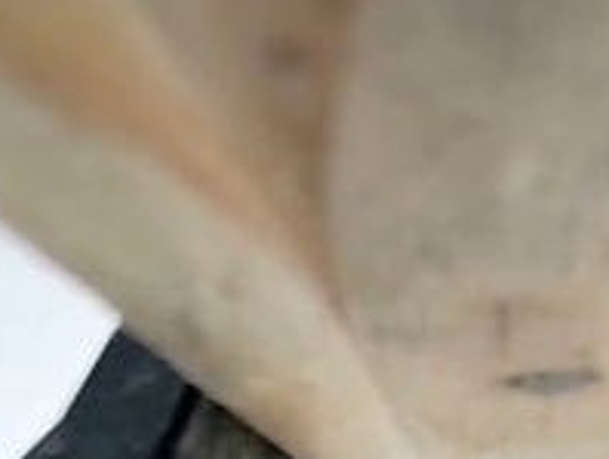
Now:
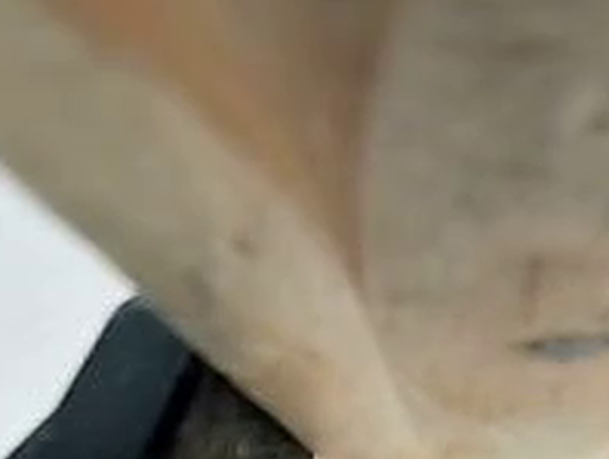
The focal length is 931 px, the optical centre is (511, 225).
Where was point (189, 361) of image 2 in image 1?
on the gripper
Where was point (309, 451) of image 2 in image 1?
on the gripper
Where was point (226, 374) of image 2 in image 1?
on the gripper
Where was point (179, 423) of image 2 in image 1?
on the gripper
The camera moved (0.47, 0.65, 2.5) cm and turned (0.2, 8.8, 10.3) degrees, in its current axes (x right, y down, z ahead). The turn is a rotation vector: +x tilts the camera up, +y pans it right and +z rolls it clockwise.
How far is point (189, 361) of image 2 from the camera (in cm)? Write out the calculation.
Match in image 1: it moves with the camera, so can't triangulate
Estimated depth ≈ 6.5 cm
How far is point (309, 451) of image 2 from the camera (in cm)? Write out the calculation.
Match in image 1: it moves with the camera, so can't triangulate
Estimated depth ≈ 8.2 cm
